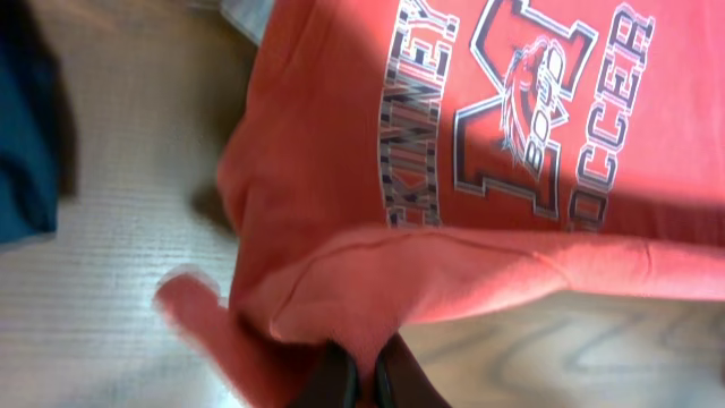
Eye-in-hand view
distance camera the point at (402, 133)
The point at (402, 133) is at a depth of 24.1cm.

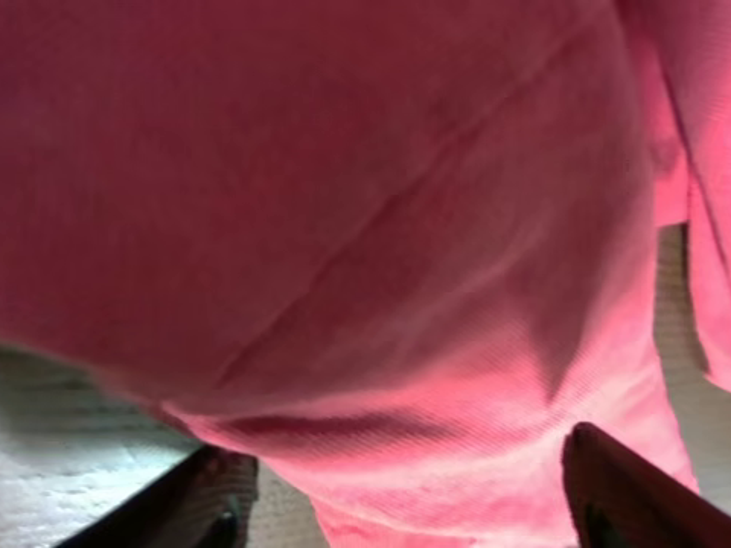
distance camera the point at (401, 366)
The point at (401, 366) is at a depth of 8.2cm.

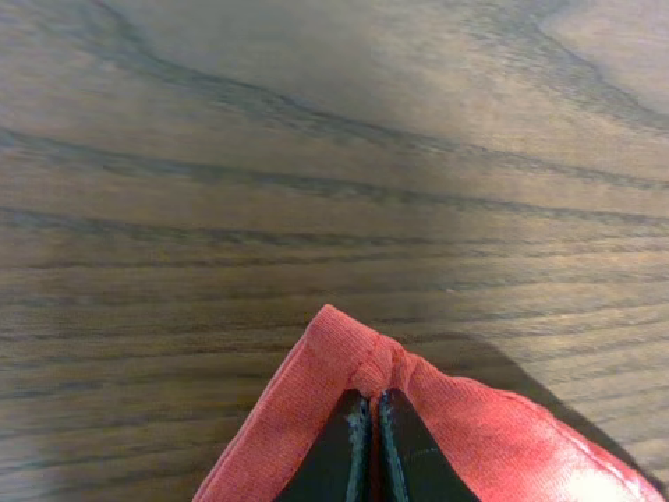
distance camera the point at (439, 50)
The point at (439, 50) is at a depth of 11.3cm.

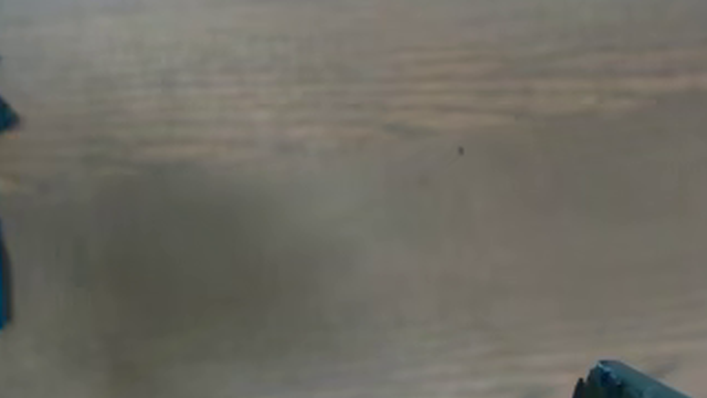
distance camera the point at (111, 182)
The point at (111, 182) is at a depth of 45.4cm.

